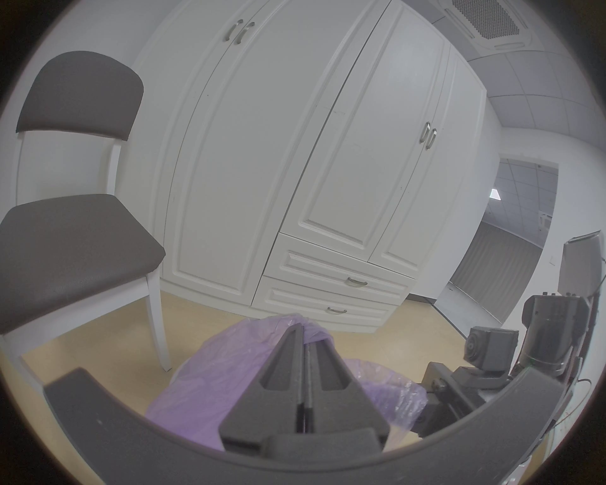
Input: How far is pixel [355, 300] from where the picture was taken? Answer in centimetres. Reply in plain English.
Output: I'd say 75.0 centimetres.
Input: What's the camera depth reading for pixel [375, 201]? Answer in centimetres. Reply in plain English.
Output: About 57.3 centimetres.
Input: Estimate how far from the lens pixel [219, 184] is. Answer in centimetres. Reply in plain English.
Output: Estimated at 46.4 centimetres.
